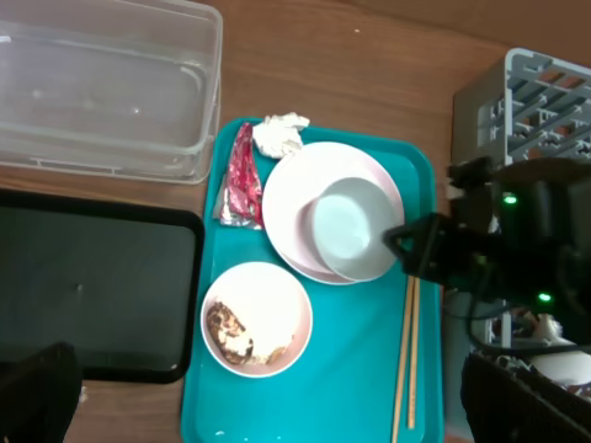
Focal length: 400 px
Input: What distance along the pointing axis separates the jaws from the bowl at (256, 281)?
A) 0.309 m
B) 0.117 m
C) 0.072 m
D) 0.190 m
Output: A)
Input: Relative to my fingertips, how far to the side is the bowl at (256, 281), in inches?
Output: left 0.7 in
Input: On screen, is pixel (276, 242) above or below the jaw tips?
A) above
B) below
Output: A)
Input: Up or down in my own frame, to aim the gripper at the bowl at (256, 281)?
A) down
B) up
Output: A)
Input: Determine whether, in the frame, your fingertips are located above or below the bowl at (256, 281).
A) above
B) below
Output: B)
